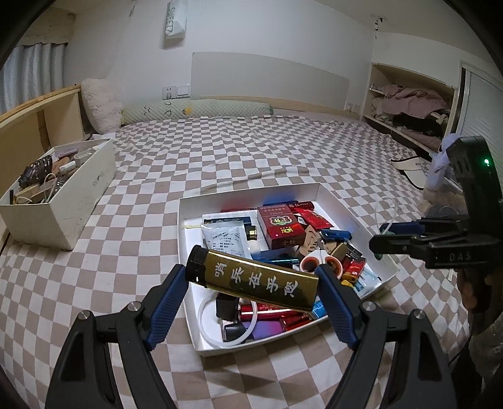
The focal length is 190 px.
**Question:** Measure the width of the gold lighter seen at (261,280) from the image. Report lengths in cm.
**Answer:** 2.2cm

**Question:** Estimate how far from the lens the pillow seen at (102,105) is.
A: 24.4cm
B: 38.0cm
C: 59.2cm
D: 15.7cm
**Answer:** C

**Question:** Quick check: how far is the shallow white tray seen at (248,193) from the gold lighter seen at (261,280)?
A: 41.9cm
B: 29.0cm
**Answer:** B

